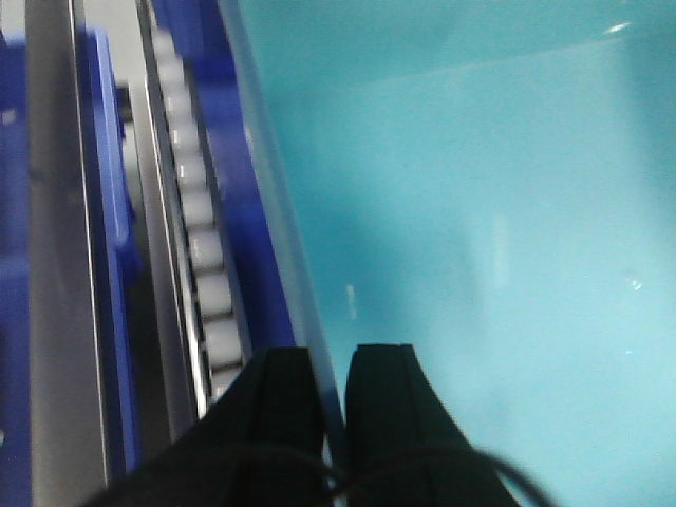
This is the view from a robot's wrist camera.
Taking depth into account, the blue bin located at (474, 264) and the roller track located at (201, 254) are 0.22m apart.
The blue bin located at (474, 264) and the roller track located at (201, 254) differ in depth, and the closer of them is the blue bin.
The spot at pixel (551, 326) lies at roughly 0.21m from the camera.
